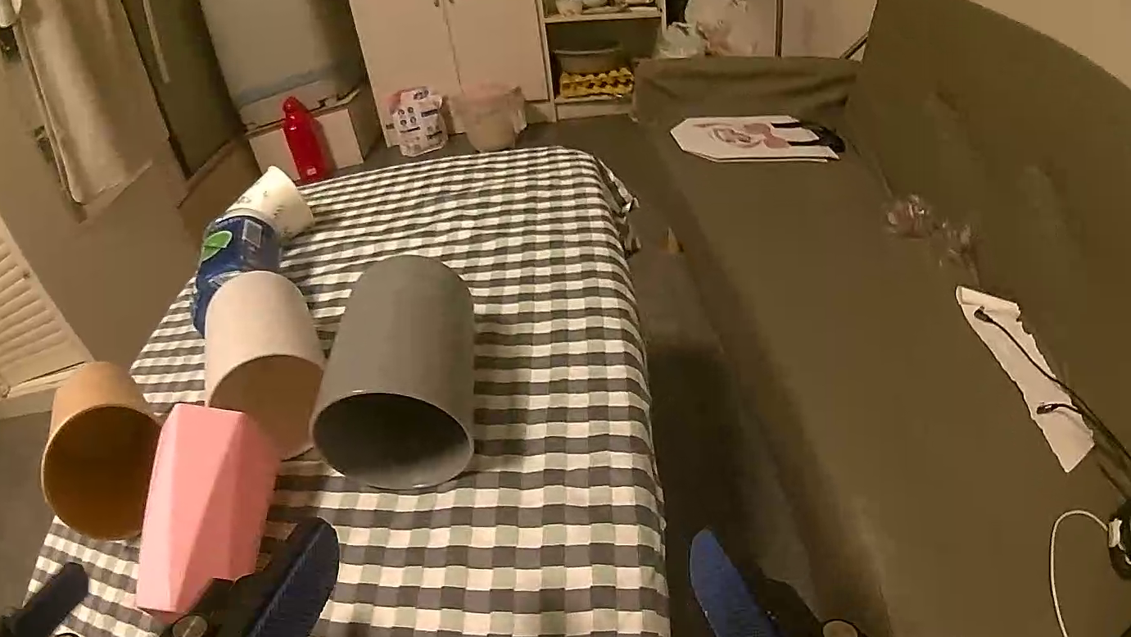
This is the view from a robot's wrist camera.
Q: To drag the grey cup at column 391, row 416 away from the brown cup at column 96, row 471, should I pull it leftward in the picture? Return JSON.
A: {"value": "no"}
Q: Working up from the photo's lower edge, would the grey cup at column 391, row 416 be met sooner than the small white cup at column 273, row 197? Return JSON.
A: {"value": "yes"}
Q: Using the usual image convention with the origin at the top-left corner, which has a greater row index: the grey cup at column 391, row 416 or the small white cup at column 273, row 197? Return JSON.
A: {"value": "the grey cup"}
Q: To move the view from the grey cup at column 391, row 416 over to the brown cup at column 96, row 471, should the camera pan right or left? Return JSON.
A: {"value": "left"}
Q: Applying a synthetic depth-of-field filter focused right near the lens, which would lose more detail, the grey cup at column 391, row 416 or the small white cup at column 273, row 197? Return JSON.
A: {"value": "the small white cup"}
